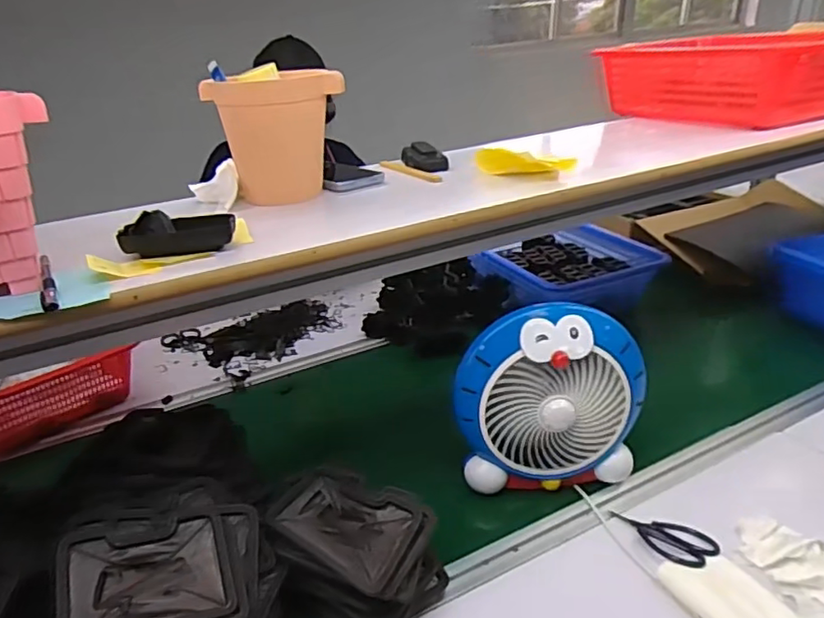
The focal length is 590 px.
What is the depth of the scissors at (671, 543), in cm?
68.6
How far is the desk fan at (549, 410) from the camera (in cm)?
77.4
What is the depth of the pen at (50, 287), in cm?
53.3
